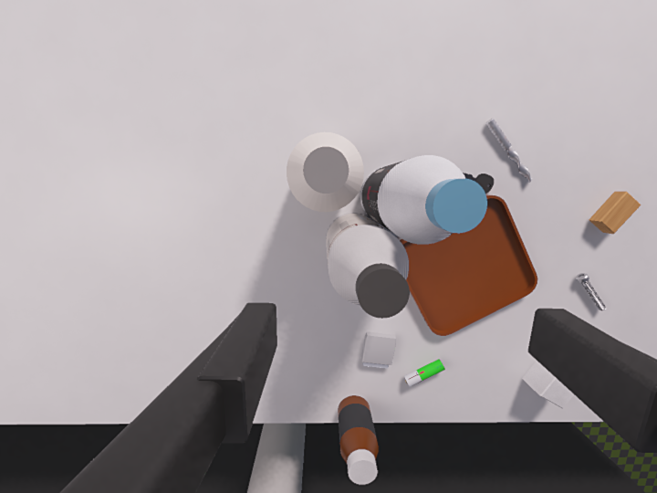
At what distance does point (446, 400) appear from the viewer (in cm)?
40.4

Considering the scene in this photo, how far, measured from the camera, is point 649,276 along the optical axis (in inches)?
14.80

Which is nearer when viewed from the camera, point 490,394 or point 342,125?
point 342,125

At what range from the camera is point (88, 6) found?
1.005 ft

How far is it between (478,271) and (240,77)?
34.7cm

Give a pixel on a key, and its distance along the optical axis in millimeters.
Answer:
[482, 181], 346 millimeters

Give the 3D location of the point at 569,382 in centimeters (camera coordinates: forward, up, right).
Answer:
(9.4, -4.2, 7.4)

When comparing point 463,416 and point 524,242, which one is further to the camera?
point 463,416

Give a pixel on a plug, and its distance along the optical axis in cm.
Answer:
(378,350), 37.6 cm

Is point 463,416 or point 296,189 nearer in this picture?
point 296,189

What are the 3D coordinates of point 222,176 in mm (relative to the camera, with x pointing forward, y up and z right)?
(341, 78, -119)

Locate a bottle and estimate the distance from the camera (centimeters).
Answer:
(361,253), 20.3 centimeters

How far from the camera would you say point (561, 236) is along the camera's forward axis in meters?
0.364

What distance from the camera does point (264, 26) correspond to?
1.027 ft

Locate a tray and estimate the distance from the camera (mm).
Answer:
(470, 271), 366 mm

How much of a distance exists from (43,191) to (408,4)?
44.2 cm

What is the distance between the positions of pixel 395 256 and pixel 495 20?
0.295 metres

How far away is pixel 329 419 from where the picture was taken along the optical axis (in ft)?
1.331

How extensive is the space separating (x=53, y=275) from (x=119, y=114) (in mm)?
205

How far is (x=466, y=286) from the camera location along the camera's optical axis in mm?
370

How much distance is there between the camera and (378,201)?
0.779ft
